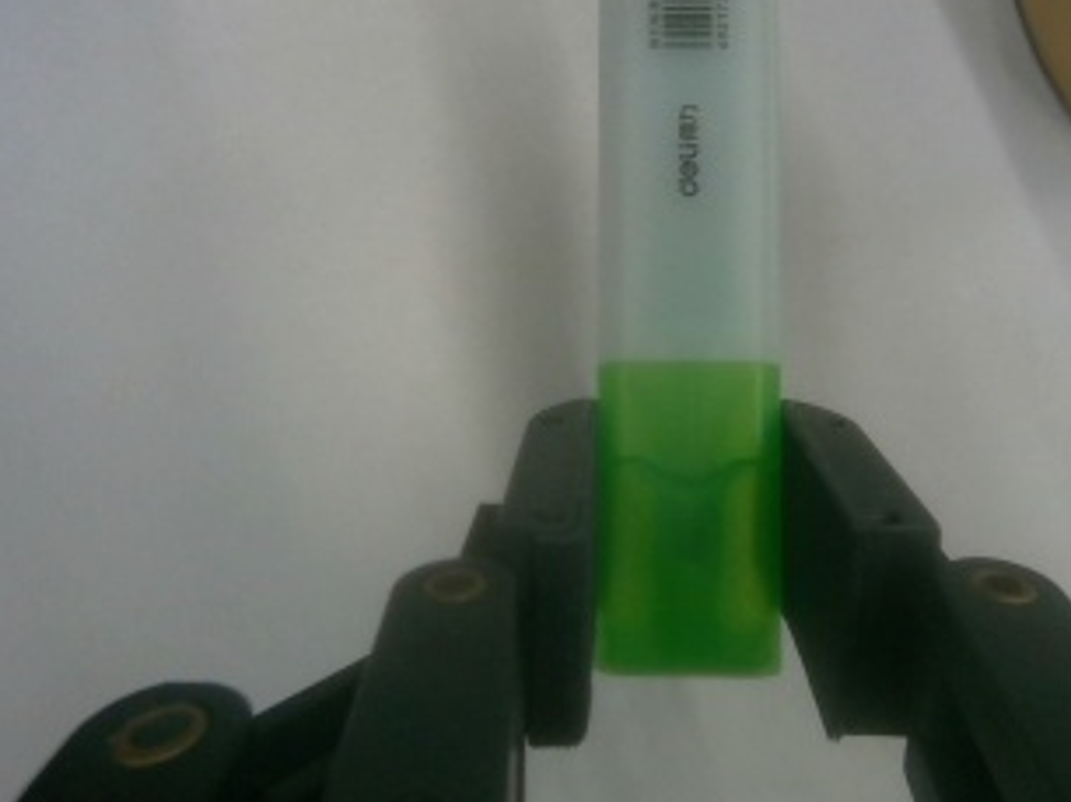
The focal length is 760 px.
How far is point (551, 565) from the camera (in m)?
0.068
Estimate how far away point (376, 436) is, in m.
0.140
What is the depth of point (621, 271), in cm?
8.6
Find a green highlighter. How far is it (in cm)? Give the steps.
Position in the image: (691, 341)
Edges: (600, 332), (778, 332)
Apparent size = 778 − 600 = 178 px
Real size ≈ 2.0 cm
Depth = focal length × real size / apparent size = 760 × 2.0 / 178 = 8.5 cm
